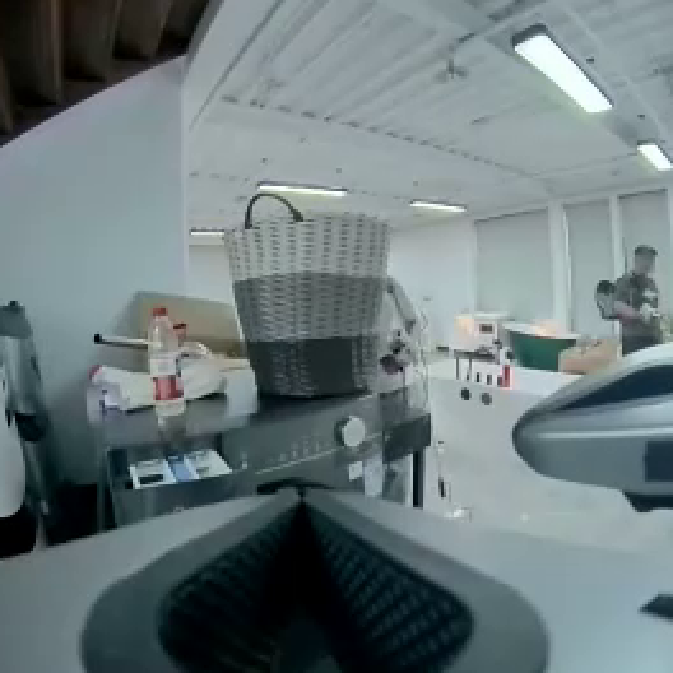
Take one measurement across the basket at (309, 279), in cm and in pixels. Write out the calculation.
Physical size ≈ 35.3 cm
Opposite edges: (234, 292), (381, 303)
Apparent size = √((381 - 234)² + (303 - 292)²) = 147 px
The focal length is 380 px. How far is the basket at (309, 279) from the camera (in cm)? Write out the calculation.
Depth = focal length · physical size / apparent size = 380 · 35.3 / 147 = 91.3 cm
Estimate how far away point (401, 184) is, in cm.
473.5
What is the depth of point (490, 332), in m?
4.966
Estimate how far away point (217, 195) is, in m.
4.663
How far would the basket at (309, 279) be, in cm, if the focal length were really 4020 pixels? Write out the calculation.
Depth = focal length · physical size / apparent size = 4020 · 35.3 / 147 = 965.3 cm
